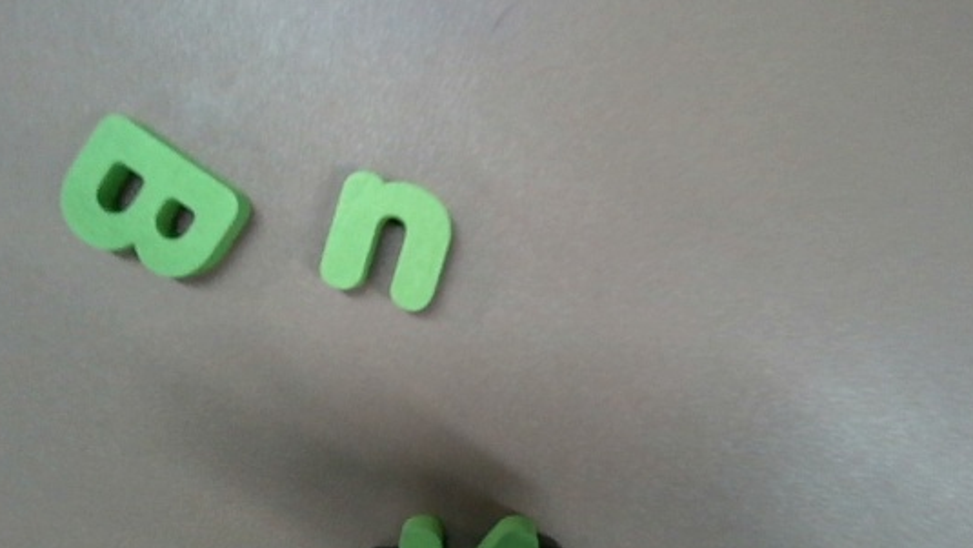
Width of the small green letter at pixel (122,152) please. Give it in centimetres. Digits only.
=> 2
wondering how long the small green letter at pixel (122,152) is
Give it in centimetres. Digits only.
=> 3
I want to know how far the small green letter at pixel (122,152) is from the camera. Give it in centimetres. Digits only.
=> 13
